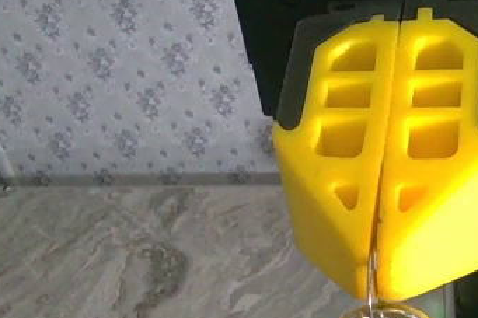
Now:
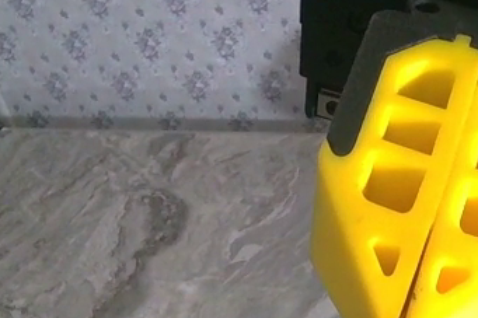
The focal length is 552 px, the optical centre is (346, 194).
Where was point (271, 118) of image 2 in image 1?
[268, 171]
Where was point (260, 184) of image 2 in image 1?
[258, 235]
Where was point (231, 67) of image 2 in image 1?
[229, 123]
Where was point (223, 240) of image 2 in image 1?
[222, 290]
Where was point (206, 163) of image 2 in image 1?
[205, 216]
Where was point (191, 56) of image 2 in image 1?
[190, 114]
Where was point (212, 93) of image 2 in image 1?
[211, 148]
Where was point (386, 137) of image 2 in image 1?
moved
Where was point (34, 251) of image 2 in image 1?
[36, 307]
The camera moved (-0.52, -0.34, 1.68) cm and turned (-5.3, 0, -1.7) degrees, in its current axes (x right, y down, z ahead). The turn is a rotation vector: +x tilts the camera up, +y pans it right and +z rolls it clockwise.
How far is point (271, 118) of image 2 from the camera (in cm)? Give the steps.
Match in image 1: (268, 171)
Lens distortion: small
With the camera's turn undone = (268, 171) rotated by (5.3, 0, 1.7) degrees = (269, 117)
Shift in x = 269 - 271 = -2 px, too small to triangulate
Estimated depth: about 82.8 cm
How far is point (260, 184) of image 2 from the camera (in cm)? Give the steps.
Match in image 1: (258, 235)
Lens distortion: small
With the camera's turn undone = (258, 235) rotated by (5.3, 0, 1.7) degrees = (258, 181)
Shift in y = 181 - 184 = -3 px, too small to triangulate
Estimated depth: about 65.5 cm
